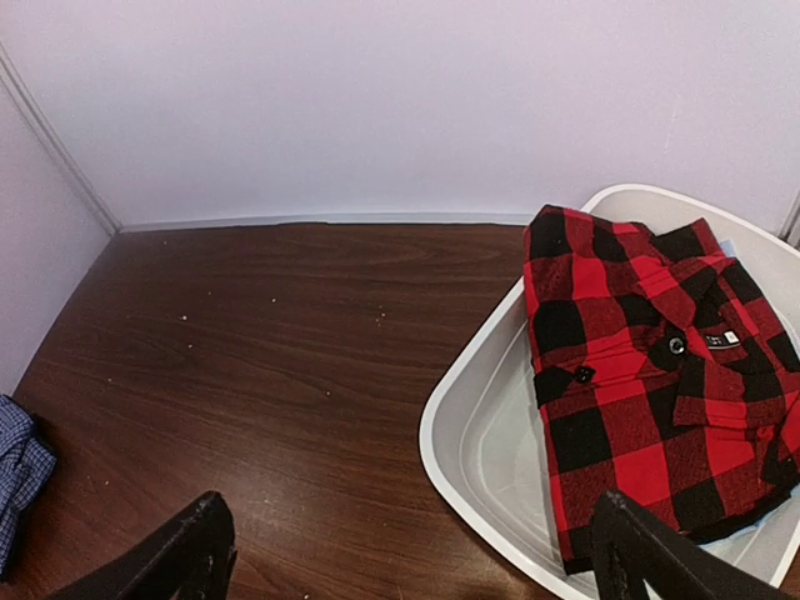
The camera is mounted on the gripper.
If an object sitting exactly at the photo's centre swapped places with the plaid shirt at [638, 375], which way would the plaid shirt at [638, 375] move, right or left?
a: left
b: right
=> a
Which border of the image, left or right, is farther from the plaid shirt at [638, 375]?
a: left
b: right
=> a
